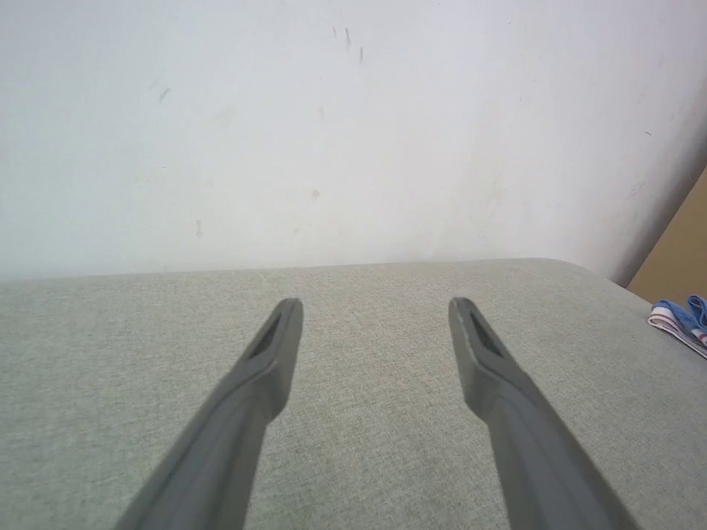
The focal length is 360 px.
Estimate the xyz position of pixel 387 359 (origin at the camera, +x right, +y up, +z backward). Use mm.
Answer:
(23, -64, -246)

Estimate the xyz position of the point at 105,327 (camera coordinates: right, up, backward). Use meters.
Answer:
(-0.154, -0.039, -0.240)

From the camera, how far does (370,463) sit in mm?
176

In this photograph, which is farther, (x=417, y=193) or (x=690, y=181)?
(x=690, y=181)

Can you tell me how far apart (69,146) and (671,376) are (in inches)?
21.90

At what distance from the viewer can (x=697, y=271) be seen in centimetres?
76.7

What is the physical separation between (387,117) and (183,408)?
364 mm

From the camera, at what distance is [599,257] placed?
84.2 cm

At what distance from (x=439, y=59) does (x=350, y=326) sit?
33.4 centimetres

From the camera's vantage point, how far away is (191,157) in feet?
1.210

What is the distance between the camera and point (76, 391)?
0.627 ft

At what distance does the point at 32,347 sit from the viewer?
0.216m

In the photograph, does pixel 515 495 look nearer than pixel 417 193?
Yes

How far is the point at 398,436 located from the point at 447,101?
0.402 metres

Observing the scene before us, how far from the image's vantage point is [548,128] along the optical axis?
54.0 centimetres

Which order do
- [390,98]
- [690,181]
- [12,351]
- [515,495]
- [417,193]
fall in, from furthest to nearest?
[690,181]
[417,193]
[390,98]
[12,351]
[515,495]

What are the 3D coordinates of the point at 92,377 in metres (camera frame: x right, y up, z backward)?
(-0.136, -0.059, -0.201)

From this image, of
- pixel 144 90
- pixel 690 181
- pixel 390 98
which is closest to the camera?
pixel 144 90

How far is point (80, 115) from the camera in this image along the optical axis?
1.036 ft

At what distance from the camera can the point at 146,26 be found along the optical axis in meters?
0.299

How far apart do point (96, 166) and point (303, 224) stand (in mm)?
210

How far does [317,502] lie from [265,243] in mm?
335

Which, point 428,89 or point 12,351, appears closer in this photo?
point 12,351
